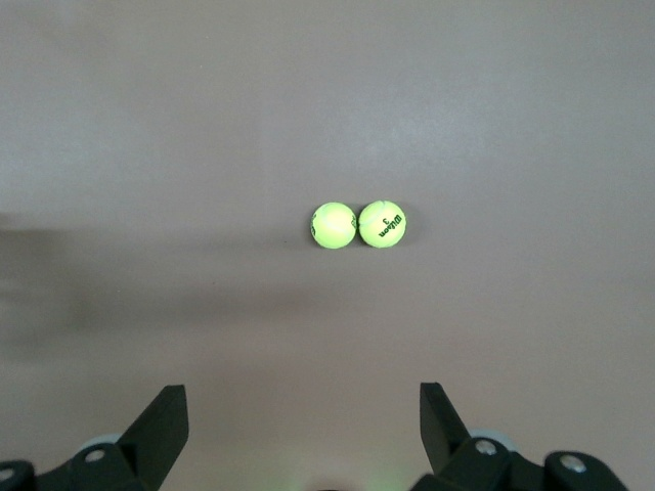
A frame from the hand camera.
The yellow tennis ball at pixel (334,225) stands six centimetres high.
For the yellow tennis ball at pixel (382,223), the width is seven centimetres.
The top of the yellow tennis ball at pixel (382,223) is six centimetres above the tabletop.
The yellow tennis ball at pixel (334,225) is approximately six centimetres in width.
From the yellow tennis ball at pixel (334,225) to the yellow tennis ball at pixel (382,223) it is seven centimetres.
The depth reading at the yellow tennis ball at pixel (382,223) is fifty-five centimetres.
